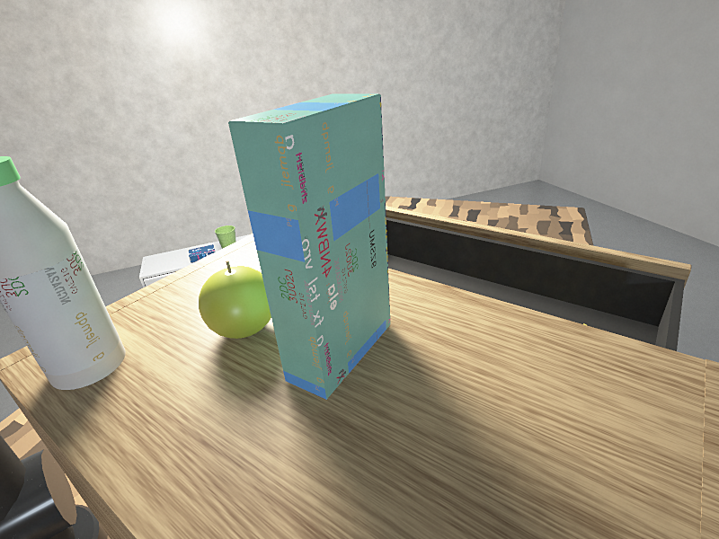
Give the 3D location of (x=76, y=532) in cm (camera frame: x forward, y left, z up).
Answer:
(49.1, 33.8, -31.5)

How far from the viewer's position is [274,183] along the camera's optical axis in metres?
0.214

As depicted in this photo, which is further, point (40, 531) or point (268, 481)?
point (40, 531)

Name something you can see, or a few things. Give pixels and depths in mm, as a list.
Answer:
- box (319, 230): 235 mm

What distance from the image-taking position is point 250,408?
28.3 centimetres

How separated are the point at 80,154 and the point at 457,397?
2.759 meters

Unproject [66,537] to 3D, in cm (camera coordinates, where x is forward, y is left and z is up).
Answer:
(47.1, 33.6, -30.8)

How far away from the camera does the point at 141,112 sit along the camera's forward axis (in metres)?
2.363

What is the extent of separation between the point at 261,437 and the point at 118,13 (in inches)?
104.04

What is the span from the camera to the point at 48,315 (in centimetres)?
28.1

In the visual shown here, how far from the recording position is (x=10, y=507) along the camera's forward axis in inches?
15.93

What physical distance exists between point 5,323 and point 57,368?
2.599 meters

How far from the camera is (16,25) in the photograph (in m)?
2.018

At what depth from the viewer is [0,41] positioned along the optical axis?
2023 mm

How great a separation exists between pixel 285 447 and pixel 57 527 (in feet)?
1.180

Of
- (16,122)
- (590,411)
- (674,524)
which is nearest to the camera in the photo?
(674,524)

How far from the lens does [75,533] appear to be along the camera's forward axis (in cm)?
49.0

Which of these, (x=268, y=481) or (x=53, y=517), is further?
(x=53, y=517)
